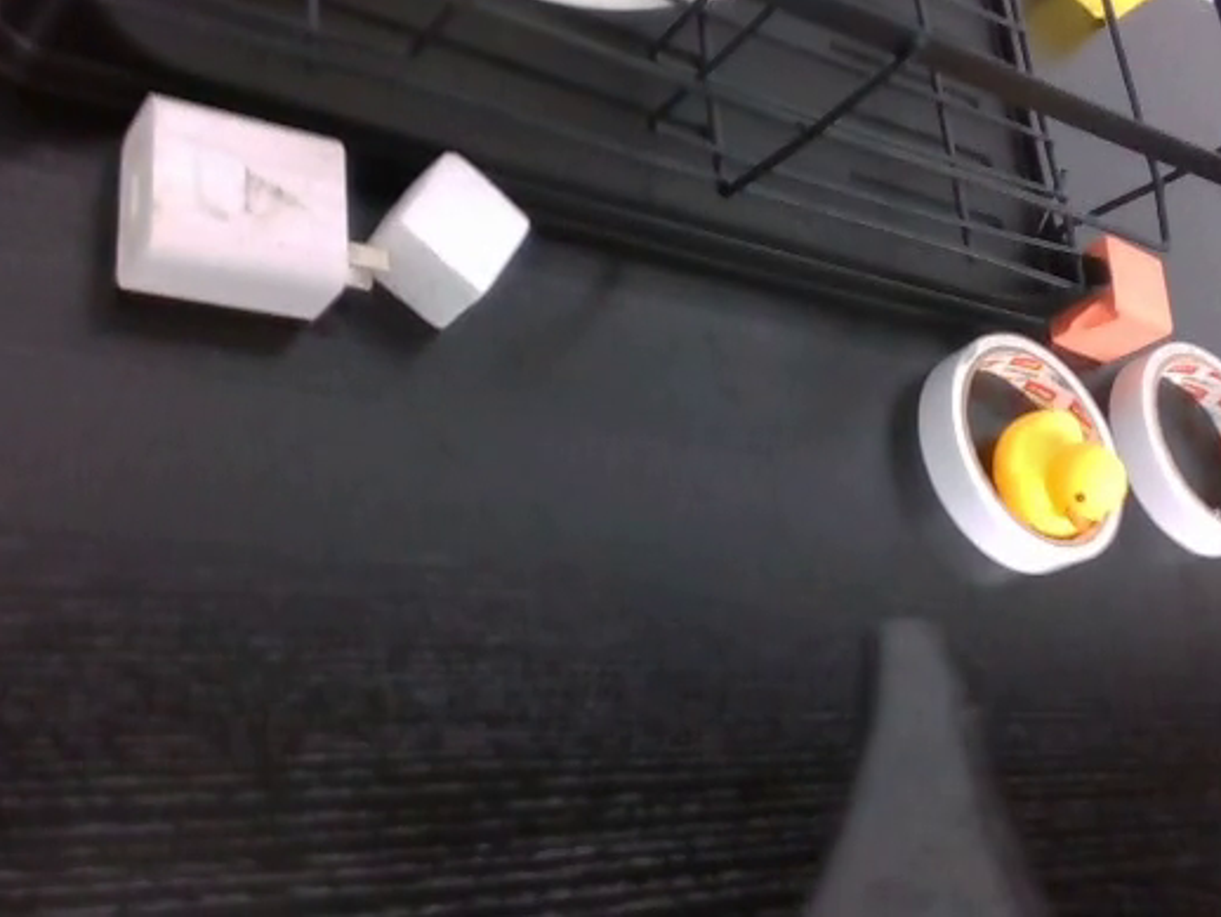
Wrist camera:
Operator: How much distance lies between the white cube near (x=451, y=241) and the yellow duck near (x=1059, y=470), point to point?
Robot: As the crow flies, the white cube to the yellow duck is 10.0 inches.
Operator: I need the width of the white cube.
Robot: The estimated width of the white cube is 1.5 inches.
